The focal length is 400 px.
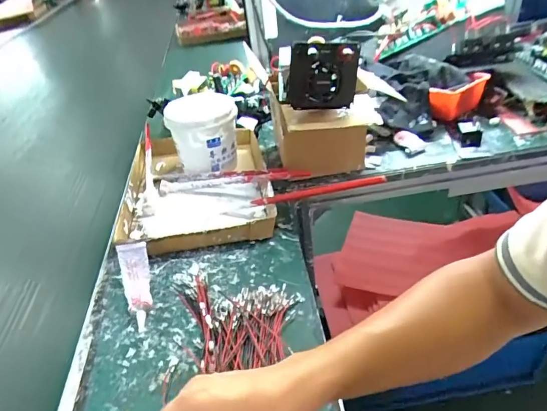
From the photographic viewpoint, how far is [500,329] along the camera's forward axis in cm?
36.1

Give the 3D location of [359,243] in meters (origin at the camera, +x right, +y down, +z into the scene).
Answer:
(0.241, 0.107, 1.123)

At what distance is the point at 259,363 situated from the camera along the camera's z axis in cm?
42.3

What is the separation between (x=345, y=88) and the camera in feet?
1.839

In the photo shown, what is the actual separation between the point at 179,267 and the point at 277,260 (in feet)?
0.453

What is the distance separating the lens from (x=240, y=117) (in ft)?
2.868

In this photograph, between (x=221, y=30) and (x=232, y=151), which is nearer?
(x=232, y=151)

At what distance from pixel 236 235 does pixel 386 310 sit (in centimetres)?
27.0

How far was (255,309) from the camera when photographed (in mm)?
473

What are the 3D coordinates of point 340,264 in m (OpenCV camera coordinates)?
(0.182, 0.161, 1.085)

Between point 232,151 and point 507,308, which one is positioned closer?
point 507,308

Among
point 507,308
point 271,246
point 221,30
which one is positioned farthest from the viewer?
point 221,30

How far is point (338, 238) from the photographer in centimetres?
154.2

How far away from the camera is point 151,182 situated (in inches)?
28.39

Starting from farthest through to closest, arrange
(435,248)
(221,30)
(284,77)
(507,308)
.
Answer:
(221,30) > (435,248) > (284,77) > (507,308)

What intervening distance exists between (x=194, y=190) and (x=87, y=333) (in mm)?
300

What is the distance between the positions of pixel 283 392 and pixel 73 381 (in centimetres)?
28.4

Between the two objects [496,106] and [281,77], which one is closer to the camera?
[281,77]

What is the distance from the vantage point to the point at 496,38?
757mm

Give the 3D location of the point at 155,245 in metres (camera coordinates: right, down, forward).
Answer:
(-0.170, 0.058, 0.574)

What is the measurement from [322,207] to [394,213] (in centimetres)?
75.3

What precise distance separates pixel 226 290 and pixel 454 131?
1.695ft

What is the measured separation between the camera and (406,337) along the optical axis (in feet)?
1.096
